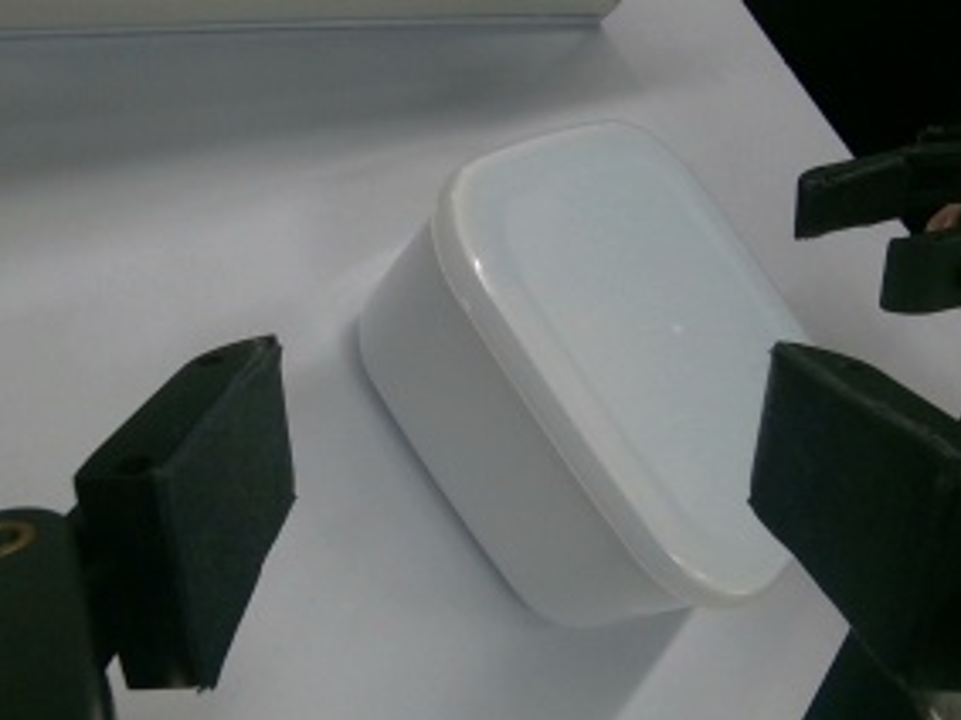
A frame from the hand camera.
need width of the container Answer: About 4.6 inches across.
